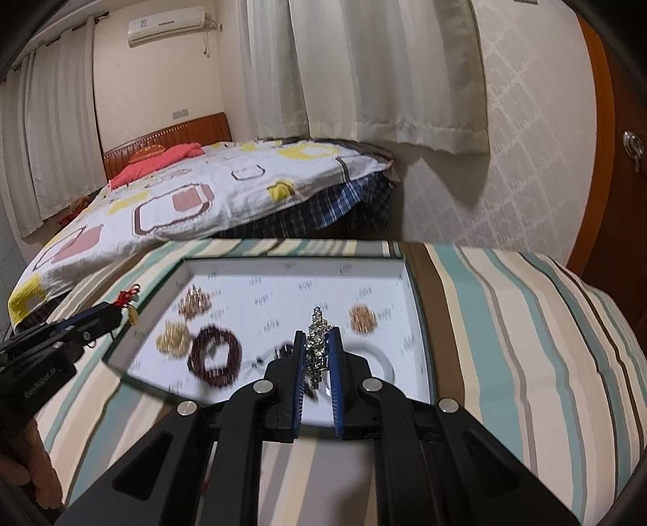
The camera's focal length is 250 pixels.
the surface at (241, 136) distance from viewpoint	2.110 m
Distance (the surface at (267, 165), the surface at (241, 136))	1.732 m
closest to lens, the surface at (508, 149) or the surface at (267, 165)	The surface at (508, 149)
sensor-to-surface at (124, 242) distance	0.509 m
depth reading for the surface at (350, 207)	0.762 m
